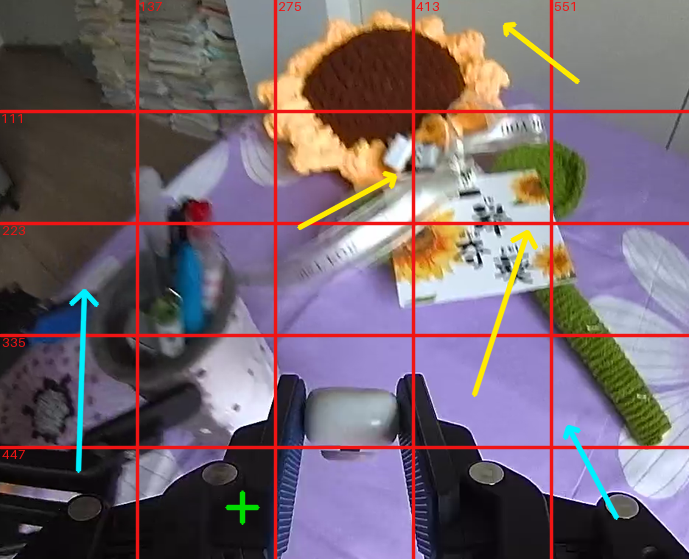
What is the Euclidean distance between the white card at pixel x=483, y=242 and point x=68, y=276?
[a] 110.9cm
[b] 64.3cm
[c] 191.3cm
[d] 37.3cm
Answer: a
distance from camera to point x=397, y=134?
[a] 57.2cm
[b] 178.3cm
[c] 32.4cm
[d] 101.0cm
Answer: c
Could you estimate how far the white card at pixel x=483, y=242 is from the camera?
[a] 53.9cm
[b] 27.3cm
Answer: b
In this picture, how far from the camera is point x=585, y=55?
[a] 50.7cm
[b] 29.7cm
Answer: a
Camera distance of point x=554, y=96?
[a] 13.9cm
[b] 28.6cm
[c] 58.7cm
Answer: c
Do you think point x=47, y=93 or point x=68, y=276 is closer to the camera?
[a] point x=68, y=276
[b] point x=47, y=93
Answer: a
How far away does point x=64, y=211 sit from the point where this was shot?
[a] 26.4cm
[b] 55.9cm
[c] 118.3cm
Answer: c
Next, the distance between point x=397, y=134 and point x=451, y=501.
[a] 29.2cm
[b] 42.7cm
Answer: a
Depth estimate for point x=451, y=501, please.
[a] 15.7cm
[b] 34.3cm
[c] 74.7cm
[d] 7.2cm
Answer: d
